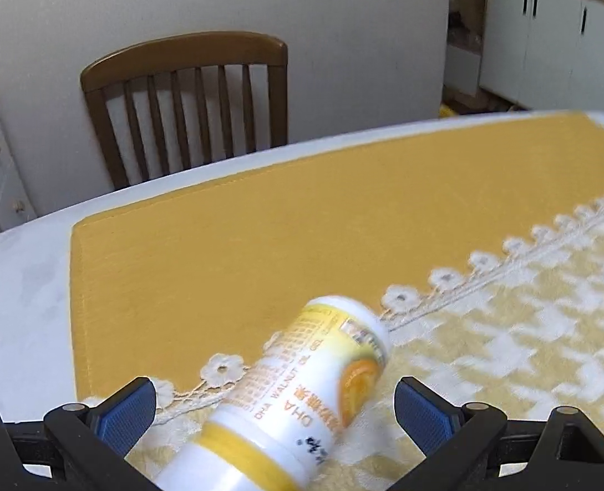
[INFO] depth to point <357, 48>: 1076 mm
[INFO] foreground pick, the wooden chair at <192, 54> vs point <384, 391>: Point <384, 391>
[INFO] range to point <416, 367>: 194 mm
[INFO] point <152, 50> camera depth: 777 mm
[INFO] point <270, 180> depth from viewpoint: 329 mm
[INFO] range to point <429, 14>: 1108 mm
